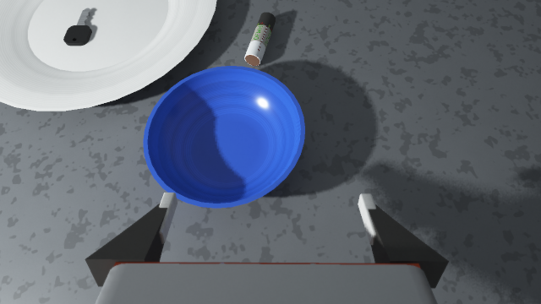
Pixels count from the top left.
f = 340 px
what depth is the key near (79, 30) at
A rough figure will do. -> approx. 12 in
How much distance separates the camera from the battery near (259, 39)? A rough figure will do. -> approx. 11 in
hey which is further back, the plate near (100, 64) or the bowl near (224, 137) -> the plate
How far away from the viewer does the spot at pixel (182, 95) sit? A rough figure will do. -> approx. 10 in
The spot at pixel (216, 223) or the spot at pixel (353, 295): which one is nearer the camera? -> the spot at pixel (353, 295)
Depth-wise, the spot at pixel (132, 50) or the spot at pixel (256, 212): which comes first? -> the spot at pixel (256, 212)
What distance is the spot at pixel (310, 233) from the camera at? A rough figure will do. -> approx. 9 in
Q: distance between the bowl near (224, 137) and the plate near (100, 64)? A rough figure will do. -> approx. 5 in
